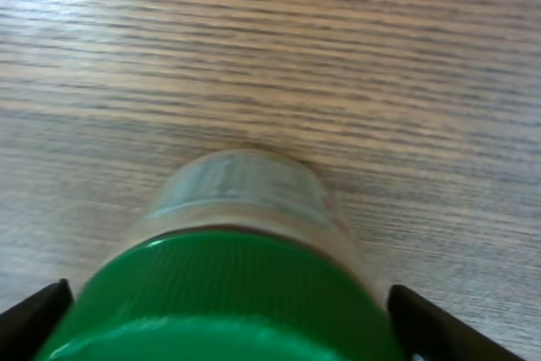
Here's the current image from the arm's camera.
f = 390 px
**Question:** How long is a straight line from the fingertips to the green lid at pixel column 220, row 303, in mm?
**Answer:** 37 mm

